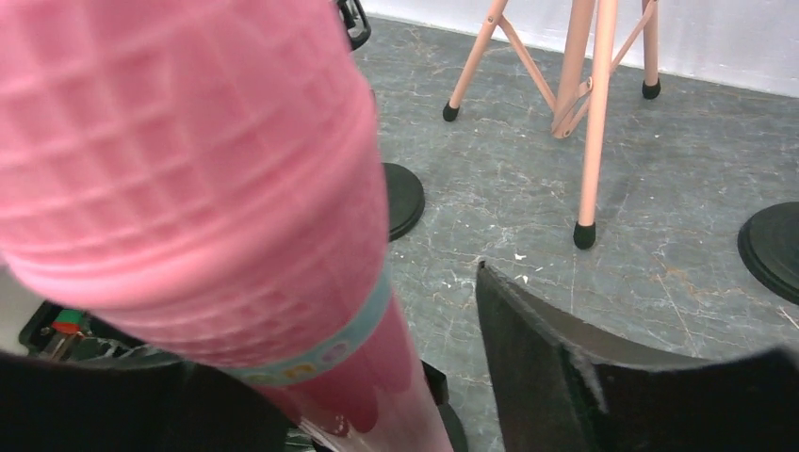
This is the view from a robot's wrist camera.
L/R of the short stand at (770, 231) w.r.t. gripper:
Right
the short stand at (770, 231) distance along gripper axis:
14.1 centimeters
